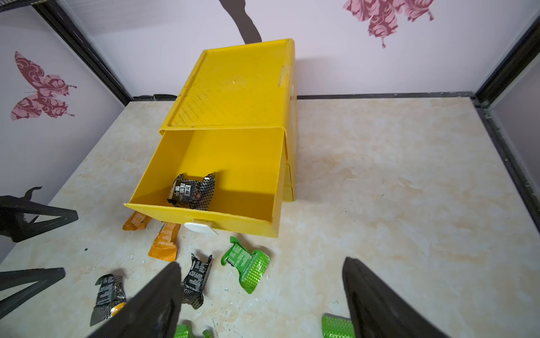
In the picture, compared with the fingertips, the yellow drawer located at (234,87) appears higher.
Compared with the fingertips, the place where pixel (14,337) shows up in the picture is lower.
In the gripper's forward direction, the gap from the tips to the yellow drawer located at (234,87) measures 10.3 inches.
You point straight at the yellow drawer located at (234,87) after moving 2.0 inches to the left and 2.0 inches up.
